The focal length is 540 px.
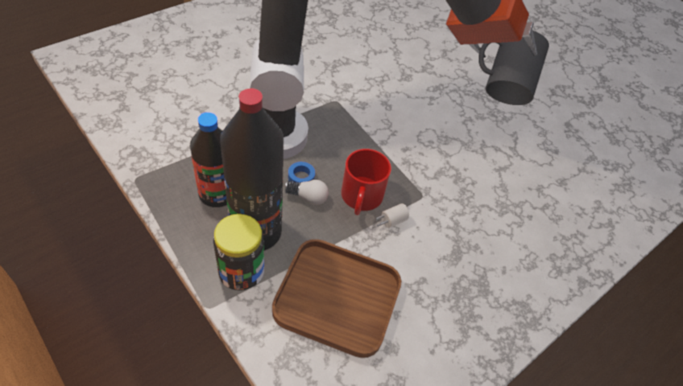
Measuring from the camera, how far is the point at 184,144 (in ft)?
3.39

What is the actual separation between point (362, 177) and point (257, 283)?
297 mm

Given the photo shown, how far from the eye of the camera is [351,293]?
87.1 cm

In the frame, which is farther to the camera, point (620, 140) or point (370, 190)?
point (620, 140)

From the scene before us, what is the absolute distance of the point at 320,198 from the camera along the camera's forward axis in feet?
3.10

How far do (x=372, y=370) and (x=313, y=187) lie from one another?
32.4 cm

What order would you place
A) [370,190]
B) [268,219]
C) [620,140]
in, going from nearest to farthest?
[268,219], [370,190], [620,140]

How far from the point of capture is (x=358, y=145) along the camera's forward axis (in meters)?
1.08

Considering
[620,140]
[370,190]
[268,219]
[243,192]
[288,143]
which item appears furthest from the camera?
[620,140]

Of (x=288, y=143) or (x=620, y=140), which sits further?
(x=620, y=140)

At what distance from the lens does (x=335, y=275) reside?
88.8 cm

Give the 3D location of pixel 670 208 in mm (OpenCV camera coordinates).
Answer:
(651, 31, 1059)

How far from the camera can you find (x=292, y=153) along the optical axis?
1.03m

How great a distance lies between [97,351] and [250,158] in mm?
1100

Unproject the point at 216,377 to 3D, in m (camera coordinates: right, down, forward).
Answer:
(-0.353, 0.520, 1.506)

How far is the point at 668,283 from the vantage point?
1856 millimetres

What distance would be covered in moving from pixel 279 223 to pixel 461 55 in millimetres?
686

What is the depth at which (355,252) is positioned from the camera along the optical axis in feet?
2.95

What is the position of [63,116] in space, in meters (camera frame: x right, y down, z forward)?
(-1.062, -0.294, 2.043)

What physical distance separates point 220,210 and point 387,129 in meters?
0.39

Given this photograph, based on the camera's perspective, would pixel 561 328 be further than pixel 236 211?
Yes

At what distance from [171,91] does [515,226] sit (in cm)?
74.2

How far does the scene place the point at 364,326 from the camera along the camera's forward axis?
83.9 cm
